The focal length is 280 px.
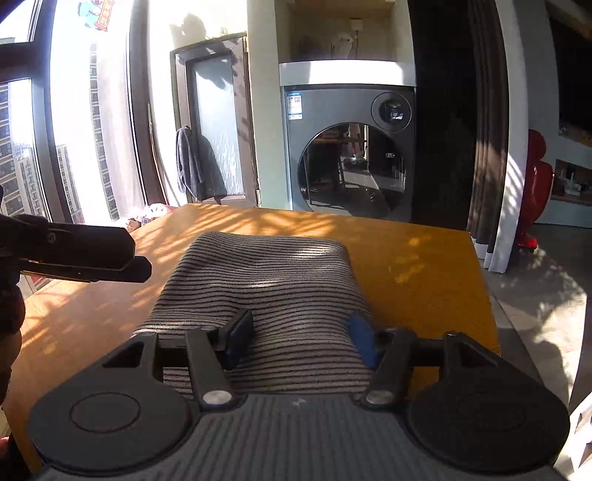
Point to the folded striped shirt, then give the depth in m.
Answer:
[266,292], 0.156 m

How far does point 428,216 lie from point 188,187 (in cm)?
124.3

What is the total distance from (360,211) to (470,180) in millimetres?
593

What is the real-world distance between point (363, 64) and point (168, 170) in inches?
44.66

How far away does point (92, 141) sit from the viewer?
98.2 cm

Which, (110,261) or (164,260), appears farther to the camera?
(164,260)

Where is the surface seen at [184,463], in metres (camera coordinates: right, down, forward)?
(-0.021, 0.039, 0.036)

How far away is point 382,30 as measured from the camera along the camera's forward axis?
1.366 m

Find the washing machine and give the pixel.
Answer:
(352, 148)

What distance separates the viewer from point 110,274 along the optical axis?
0.310ft

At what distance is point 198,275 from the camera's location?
6.55 inches

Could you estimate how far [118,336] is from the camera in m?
0.220

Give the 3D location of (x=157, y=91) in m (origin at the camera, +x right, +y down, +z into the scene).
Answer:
(-0.762, -0.861, 1.158)

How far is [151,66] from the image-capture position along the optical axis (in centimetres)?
108.6

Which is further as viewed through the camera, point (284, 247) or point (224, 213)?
point (224, 213)

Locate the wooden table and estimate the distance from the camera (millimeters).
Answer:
[418, 274], 292 millimeters

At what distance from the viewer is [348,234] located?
39.2 centimetres

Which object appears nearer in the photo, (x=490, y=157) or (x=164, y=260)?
(x=164, y=260)

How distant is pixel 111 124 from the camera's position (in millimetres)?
1122

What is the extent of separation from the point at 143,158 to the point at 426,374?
5.245 ft
